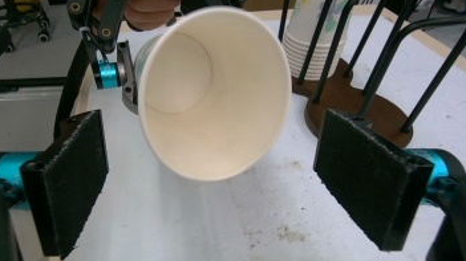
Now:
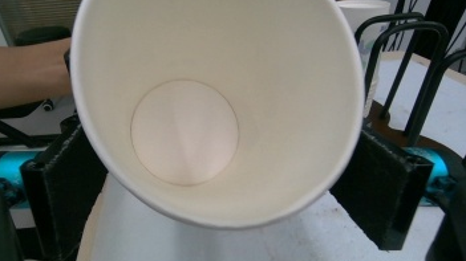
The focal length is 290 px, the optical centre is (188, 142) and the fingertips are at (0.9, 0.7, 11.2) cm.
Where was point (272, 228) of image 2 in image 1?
[238, 179]
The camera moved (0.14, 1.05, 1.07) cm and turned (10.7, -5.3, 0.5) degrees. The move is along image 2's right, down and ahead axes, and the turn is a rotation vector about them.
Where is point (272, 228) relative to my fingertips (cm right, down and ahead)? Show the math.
Match in image 1: (238, 179)
Lens distortion: small
Corrected for the turn = (238, 179) rotated by (-10.7, 5.3, -0.5) degrees = (270, 237)
Parallax in y = 237 − 228 = 9 px, too small to triangulate
Depth by eye ≈ 23.9 cm
Right of the camera = (x − centre x) × depth / focal length = (272 − 188) × 23.9 / 290 = 6.9 cm
Down from the camera = (y − centre y) × depth / focal length = (228 − 142) × 23.9 / 290 = 7.1 cm
From the fingertips = (right, down, depth) − fingertips = (6.9, 7.1, 23.9) − (0.9, 0.7, 11.2) = (6.0, 6.4, 12.7) cm
Is that point where the fingertips would close? no
